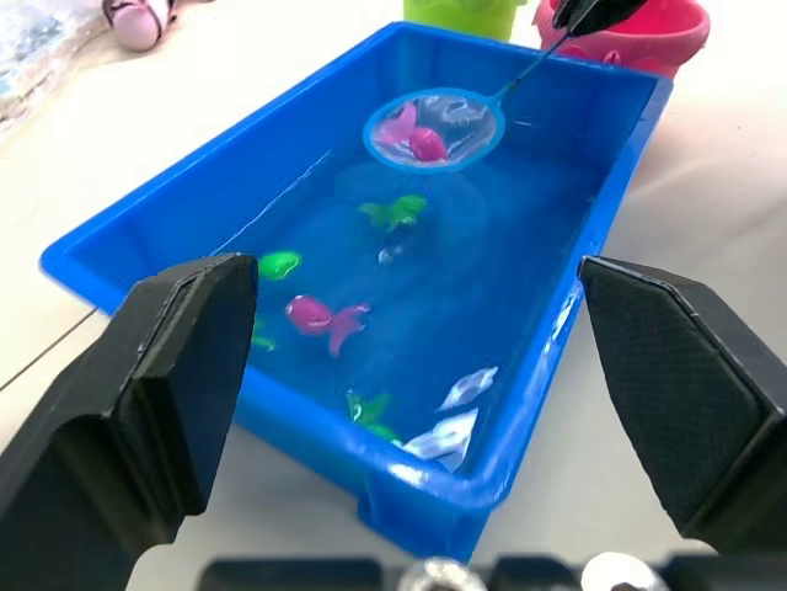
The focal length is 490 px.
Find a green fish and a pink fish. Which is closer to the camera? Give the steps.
Green fish: pixel (402, 212), depth ≈ 28.3 cm
Pink fish: pixel (310, 314), depth ≈ 22.2 cm
Compare the depths: 22.2 < 28.3
Closer to the camera: pink fish
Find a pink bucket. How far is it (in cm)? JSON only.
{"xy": [637, 42], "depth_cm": 31.2}
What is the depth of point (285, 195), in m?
0.303
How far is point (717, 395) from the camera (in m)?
0.061
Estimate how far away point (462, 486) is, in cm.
13.0
